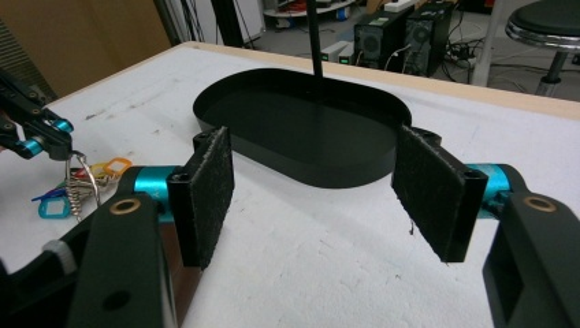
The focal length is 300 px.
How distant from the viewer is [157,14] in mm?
1778

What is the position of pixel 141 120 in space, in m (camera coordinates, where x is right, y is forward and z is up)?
(-0.230, 0.461, 0.066)

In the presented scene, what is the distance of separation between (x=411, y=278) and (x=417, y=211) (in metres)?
0.138

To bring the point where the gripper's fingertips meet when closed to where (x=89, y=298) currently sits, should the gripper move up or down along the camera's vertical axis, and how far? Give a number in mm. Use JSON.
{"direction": "down", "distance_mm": 16}

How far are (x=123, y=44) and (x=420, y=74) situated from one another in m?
1.708

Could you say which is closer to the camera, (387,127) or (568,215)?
(568,215)

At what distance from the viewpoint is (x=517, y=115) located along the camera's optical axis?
1.068 feet

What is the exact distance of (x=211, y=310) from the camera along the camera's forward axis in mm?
216

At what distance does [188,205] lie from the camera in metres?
0.075

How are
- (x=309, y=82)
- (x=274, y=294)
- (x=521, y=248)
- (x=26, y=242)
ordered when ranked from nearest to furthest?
(x=521, y=248), (x=274, y=294), (x=26, y=242), (x=309, y=82)

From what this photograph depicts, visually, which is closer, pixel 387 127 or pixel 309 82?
pixel 387 127

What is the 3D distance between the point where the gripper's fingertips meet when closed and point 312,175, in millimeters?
172

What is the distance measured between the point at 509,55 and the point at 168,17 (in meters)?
2.033

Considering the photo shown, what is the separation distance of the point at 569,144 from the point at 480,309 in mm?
206

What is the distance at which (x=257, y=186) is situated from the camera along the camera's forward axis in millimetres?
306

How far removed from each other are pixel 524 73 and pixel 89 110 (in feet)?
6.275

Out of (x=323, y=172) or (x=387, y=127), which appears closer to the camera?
(x=323, y=172)

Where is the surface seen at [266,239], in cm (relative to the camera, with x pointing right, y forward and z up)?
(-2.0, 25.5, -6.5)

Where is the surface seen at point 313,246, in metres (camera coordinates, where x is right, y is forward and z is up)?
(0.020, 0.243, -0.068)

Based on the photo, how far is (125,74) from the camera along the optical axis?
0.640 meters

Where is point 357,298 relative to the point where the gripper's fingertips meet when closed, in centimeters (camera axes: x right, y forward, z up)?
(3.8, 9.3, -8.7)

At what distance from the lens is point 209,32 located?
176.1cm

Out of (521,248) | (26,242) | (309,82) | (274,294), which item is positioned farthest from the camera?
(309,82)

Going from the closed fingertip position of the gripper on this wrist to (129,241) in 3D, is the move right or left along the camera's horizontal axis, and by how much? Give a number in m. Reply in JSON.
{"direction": "left", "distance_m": 0.042}

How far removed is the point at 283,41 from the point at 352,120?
247.2 cm

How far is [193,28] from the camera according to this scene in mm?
1382

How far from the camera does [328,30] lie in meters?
2.625
